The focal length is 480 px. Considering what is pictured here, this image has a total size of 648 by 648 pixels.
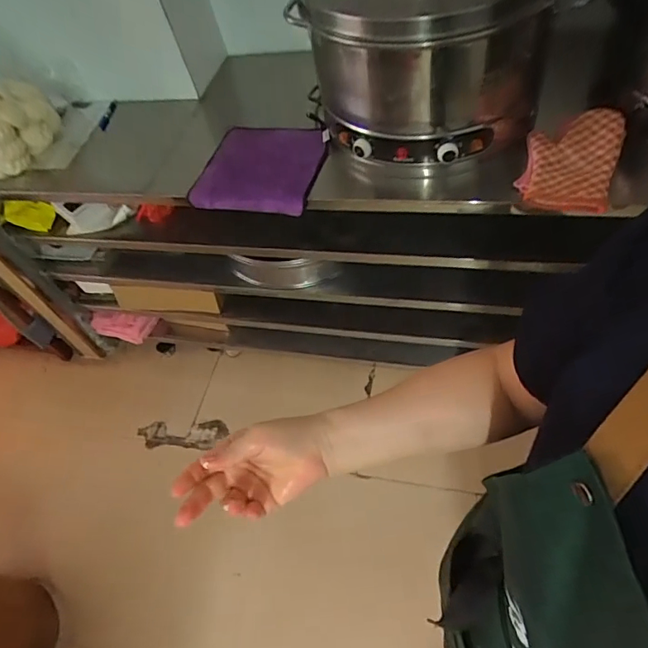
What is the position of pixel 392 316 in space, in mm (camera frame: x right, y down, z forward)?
(191, -20, 1341)

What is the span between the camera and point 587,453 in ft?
0.86

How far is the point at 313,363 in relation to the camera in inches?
64.14

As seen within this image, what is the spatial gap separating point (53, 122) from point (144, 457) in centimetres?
108.2

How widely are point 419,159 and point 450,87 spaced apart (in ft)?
0.55

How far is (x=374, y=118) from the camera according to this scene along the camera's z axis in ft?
3.18

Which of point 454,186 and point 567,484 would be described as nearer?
point 567,484

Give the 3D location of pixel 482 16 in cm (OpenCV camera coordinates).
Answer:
(24.7, -47.9, 74.8)

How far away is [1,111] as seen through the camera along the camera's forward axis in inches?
49.73

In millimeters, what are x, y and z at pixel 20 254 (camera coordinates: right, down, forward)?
(-944, -217, 1488)

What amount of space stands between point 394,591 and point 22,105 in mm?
1699

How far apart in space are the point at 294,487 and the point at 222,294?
1.08 meters

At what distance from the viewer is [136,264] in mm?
1428

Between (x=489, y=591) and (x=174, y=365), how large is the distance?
1.55 m

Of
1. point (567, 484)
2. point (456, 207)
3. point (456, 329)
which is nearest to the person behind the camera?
point (567, 484)

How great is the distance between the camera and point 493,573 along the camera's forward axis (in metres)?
0.47

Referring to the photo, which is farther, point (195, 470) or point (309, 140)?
point (309, 140)

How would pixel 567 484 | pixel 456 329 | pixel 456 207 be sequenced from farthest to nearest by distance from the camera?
pixel 456 329
pixel 456 207
pixel 567 484

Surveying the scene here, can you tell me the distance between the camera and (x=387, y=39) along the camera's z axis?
2.597ft

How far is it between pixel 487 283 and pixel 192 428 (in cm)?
109.8

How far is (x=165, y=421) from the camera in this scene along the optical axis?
173.6cm

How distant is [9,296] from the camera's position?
5.276ft

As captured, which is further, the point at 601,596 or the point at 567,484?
the point at 567,484
